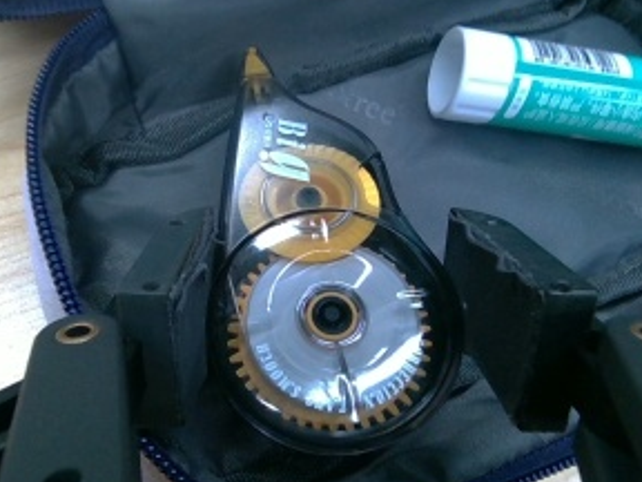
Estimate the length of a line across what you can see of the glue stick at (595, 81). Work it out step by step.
Real size ≈ 2.4 cm
Endpoints: (587, 138), (600, 50)
Size in the image = sqrt((600 - 587)^2 + (138 - 50)^2) = 89 px
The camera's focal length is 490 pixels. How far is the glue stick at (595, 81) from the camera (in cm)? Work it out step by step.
Distance = focal length * real size / size in the image = 490 * 2.4 / 89 = 13.2 cm
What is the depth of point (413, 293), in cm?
8.9
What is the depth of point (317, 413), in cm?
8.3
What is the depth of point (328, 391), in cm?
8.4
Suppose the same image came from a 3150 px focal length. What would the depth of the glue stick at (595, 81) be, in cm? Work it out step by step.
Distance = focal length * real size / size in the image = 3150 * 2.4 / 89 = 84.9 cm
